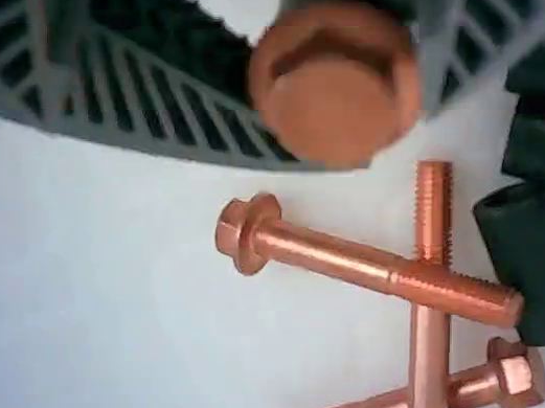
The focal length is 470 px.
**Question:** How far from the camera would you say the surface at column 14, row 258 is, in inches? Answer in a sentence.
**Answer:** In this image, the depth of the surface at column 14, row 258 is roughly 8.0 in.

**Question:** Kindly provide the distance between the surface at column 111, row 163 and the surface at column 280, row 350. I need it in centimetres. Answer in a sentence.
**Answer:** Taking depth into account, the surface at column 111, row 163 and the surface at column 280, row 350 are 12.0 cm apart.

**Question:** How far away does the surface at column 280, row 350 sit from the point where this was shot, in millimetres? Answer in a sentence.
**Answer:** The camera is separated from the surface at column 280, row 350 by 225 mm.

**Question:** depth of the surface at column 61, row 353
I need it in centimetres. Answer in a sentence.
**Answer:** Seen from the camera, the surface at column 61, row 353 lies at a depth of 20.0 cm.

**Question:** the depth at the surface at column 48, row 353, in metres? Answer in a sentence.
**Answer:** Relative to the camera, the surface at column 48, row 353 sits at a depth of 0.198 m.

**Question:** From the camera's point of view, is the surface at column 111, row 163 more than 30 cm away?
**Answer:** no

